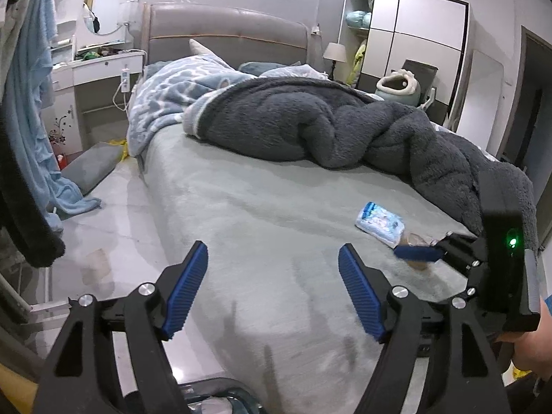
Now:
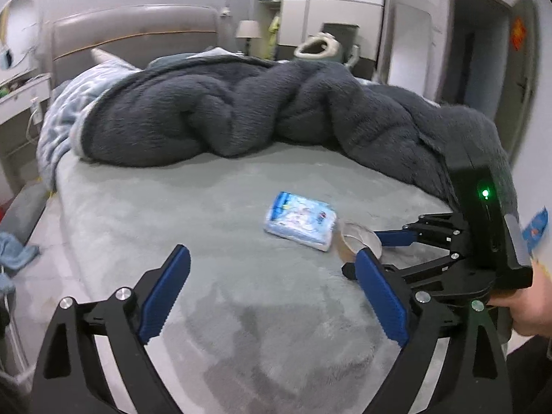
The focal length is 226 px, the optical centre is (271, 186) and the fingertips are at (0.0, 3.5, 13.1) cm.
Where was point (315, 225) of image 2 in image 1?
[391, 229]
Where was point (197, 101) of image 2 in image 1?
[314, 118]
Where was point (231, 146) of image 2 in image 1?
[331, 160]
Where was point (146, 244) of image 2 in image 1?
[264, 215]
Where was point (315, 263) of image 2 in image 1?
[385, 255]
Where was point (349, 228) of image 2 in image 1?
[412, 237]
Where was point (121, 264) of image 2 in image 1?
[239, 227]
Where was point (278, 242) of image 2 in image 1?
[364, 235]
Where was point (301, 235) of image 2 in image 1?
[380, 233]
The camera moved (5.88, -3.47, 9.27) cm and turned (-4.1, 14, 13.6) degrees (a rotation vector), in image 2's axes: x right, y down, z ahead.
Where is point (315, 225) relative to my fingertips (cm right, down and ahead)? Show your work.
Same point in image 1: (391, 229)
Lens distortion: large, but it has little effect on this depth
With the camera's turn undone = (391, 229) rotated by (4.1, -14, -13.6) degrees = (331, 189)
Parallax in y = 189 − 225 = -36 px
Pixels from centre = 189 − 186 = 3 px
Depth = (focal length × move down − pixels from centre × move ahead) / parallax = (226 × (-3.47) − 3 × 9.27) / (-36) = (-784.22 − 27.81) / (-36) = -812.03 / (-36) = 22.6 cm
Right of the camera ≈ 4.6 cm
Down from the camera ≈ 4.0 cm
From the fingertips = (right, down, depth) − fingertips = (4.6, 4.0, 22.6) − (0.0, 3.5, 13.1) = (4.6, 0.5, 9.5) cm
Would the fingertips close on that exact spot? no
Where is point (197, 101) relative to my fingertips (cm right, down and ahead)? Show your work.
Same point in image 1: (314, 118)
Lens distortion: too large to triangulate
Depth ≈ 31.3 cm
Right of the camera ≈ -11.2 cm
Down from the camera ≈ -13.0 cm
From the fingertips = (right, down, depth) − fingertips = (-11.2, -13.0, 31.3) − (0.0, 3.5, 13.1) = (-11.2, -16.5, 18.2) cm
Would the fingertips close on that exact spot? no
